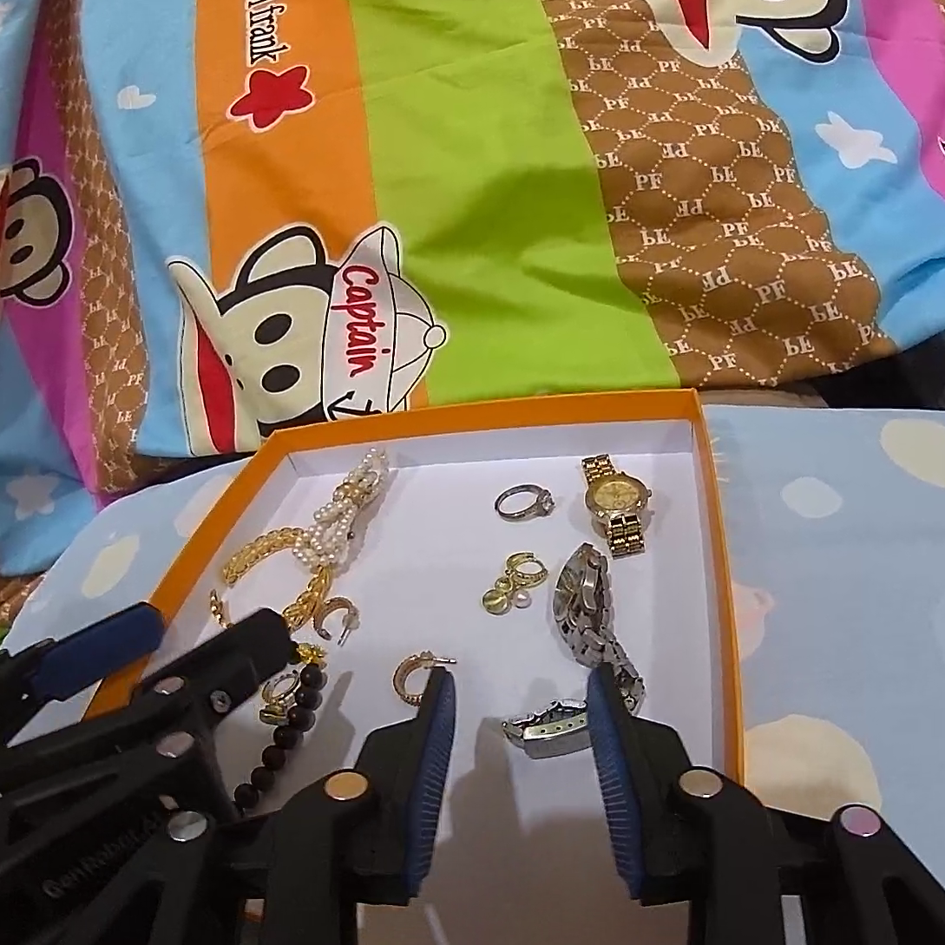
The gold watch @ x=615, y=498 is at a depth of 8 inches.
